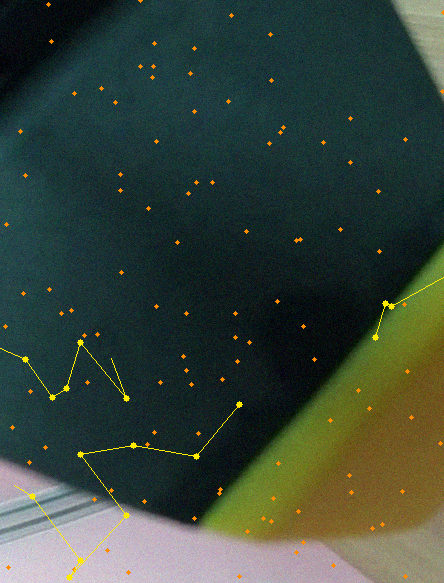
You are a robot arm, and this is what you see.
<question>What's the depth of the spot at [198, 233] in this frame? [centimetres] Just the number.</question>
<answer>4.1</answer>
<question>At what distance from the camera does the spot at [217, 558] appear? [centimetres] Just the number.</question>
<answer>66.1</answer>
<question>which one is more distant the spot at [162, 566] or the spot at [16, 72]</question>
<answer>spot at [162, 566]</answer>
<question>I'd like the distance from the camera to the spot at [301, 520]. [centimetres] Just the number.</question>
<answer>4.6</answer>
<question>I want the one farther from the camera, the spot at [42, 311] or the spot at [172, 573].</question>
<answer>spot at [172, 573]</answer>
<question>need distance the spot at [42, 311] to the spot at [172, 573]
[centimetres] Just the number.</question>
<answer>68.5</answer>
